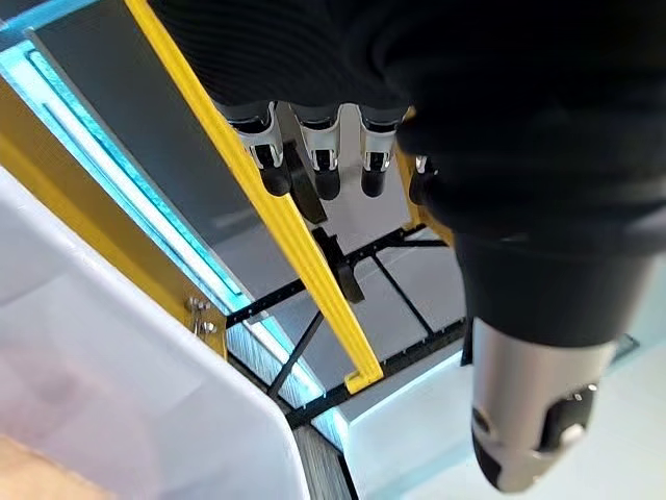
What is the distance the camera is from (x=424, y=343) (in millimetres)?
810

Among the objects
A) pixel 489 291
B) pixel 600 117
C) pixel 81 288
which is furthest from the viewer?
pixel 81 288

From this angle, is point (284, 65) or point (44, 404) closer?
point (284, 65)

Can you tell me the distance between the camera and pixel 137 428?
0.731 feet

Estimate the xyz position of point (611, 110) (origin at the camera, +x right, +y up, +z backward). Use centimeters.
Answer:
(3.6, 2.1, -4.3)

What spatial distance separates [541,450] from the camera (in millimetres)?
73

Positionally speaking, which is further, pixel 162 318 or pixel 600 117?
pixel 162 318

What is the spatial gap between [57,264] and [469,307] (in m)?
0.21

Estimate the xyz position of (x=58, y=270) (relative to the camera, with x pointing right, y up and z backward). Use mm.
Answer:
(-151, -1, -173)

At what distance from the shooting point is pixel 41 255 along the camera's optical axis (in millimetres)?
168

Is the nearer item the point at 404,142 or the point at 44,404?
the point at 404,142

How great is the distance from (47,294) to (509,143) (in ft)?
0.74

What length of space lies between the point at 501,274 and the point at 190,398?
237mm

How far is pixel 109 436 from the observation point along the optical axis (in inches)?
8.53

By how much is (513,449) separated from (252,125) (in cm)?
14.1

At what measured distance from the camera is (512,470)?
80 millimetres

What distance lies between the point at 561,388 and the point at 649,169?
43mm

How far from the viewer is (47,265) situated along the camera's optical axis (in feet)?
0.56

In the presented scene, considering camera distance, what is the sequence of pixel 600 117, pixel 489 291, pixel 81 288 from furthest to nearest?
pixel 81 288 → pixel 489 291 → pixel 600 117

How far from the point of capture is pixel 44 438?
200 mm

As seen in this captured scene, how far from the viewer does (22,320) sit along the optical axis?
17.7 centimetres

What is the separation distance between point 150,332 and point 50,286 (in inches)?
2.21

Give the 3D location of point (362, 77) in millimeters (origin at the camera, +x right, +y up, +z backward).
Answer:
(4, 39, -67)
